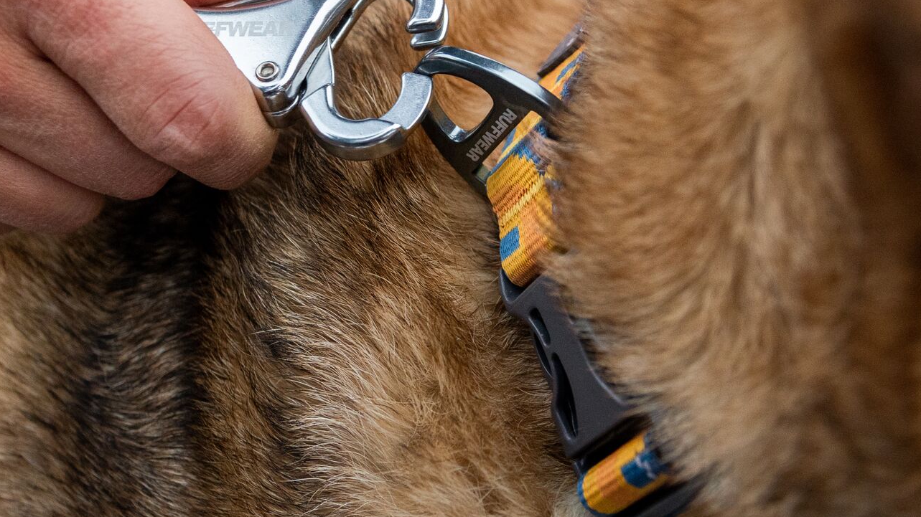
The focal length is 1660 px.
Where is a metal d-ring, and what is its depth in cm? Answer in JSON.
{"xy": [498, 117], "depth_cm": 36.0}
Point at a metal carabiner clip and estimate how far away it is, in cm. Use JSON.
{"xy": [311, 41], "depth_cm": 37.3}
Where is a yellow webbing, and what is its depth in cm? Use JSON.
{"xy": [529, 186], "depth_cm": 35.0}
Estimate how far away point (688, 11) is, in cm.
33.0
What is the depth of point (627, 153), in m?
0.33
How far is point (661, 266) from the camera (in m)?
0.32
